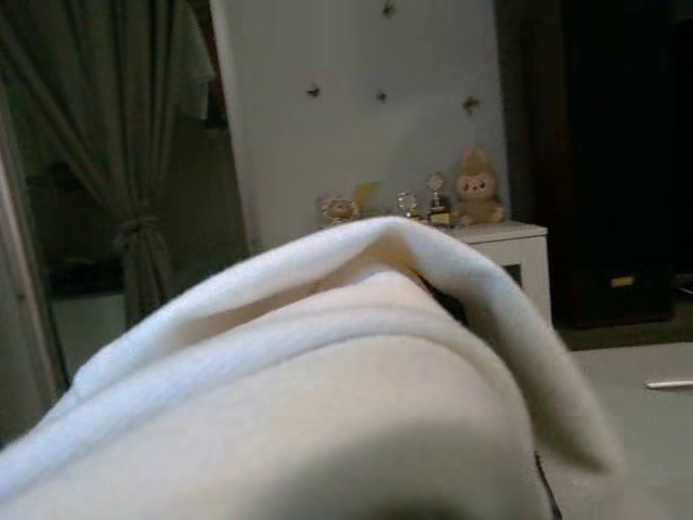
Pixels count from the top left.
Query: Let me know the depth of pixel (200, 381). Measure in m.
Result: In camera coordinates, pixel (200, 381) has a depth of 0.064 metres.
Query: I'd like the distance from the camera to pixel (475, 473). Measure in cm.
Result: The camera sees pixel (475, 473) at a depth of 6.0 centimetres.
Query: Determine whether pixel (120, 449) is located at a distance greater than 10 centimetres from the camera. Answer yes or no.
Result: No.
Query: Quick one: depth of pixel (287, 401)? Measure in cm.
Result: Measured from the camera, pixel (287, 401) is 6.1 centimetres away.
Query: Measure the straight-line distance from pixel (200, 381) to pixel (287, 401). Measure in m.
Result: Pixel (200, 381) and pixel (287, 401) are 0.014 metres apart.
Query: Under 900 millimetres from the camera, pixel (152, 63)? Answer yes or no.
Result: No.
